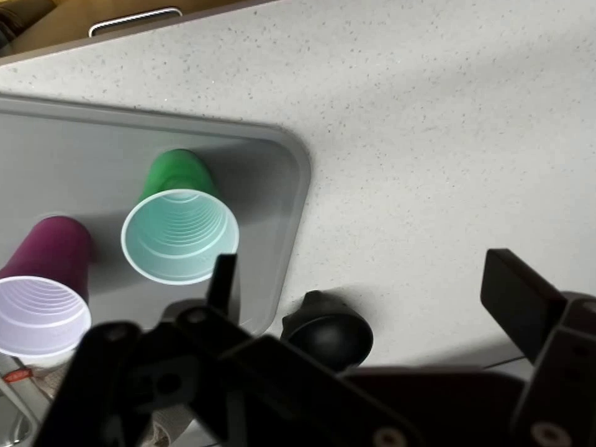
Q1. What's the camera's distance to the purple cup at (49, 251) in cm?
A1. Approx. 38.9cm

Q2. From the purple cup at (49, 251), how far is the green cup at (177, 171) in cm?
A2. Approx. 13.4cm

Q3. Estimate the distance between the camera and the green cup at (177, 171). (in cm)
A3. Approx. 39.0cm

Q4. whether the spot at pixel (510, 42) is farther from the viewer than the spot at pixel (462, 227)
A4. Nope

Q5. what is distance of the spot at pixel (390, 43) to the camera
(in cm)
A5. Approx. 43.7cm

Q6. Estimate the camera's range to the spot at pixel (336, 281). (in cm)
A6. Approx. 59.6cm

